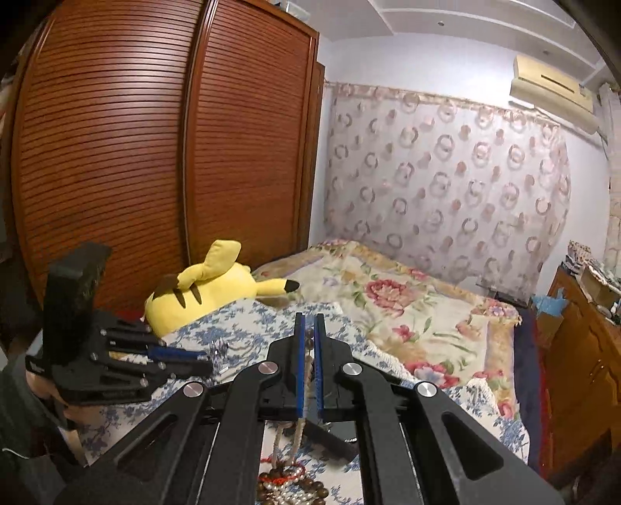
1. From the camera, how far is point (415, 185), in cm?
Roughly 182.4 cm from the viewpoint.
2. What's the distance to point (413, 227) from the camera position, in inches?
Roughly 76.8 in.
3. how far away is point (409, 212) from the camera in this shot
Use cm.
193.3 cm or so.
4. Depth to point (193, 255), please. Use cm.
Estimated at 92.5 cm.
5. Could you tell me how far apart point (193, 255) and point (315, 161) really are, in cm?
Somewhere around 160.7 cm.
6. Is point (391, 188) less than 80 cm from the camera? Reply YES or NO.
NO
